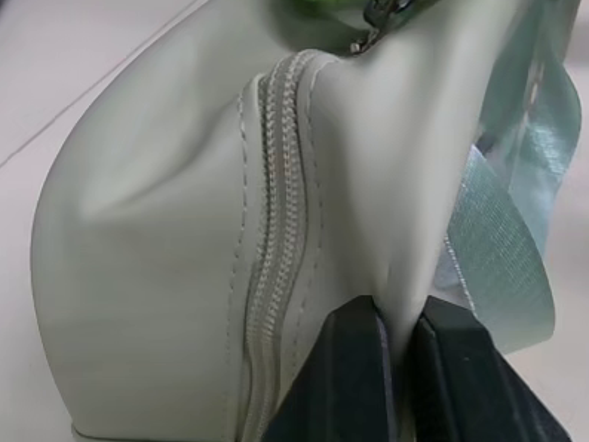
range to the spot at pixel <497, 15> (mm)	120
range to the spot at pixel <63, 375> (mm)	131
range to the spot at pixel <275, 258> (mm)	110
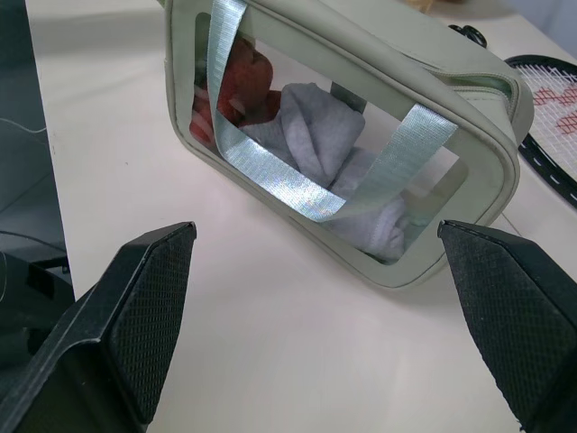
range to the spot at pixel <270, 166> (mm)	251
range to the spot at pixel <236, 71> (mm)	243
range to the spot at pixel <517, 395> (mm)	70
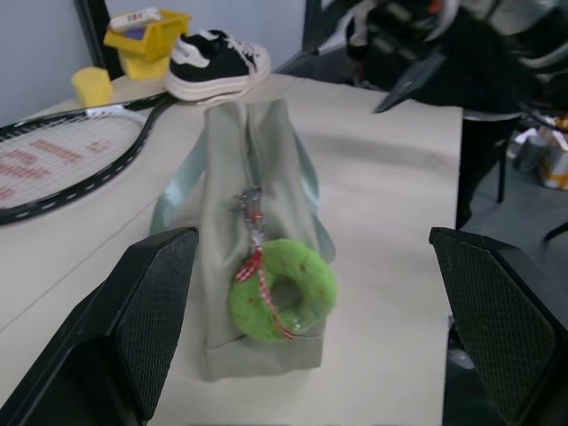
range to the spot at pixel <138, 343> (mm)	64
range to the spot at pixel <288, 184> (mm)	242
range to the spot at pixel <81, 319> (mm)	60
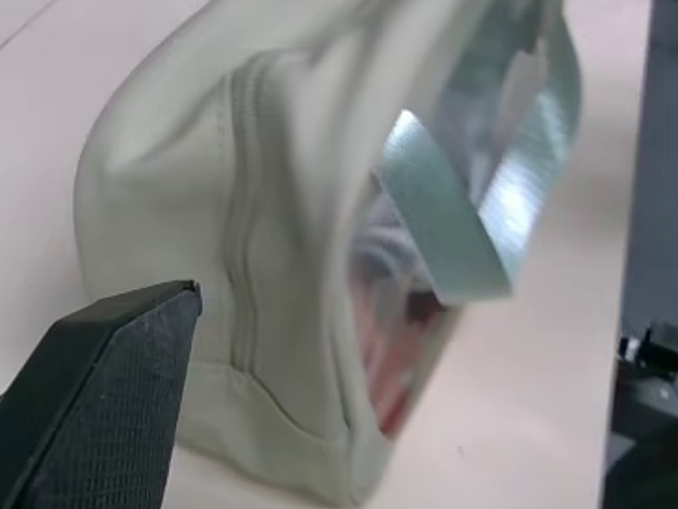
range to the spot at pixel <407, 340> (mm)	261
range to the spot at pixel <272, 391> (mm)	219
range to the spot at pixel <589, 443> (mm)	271
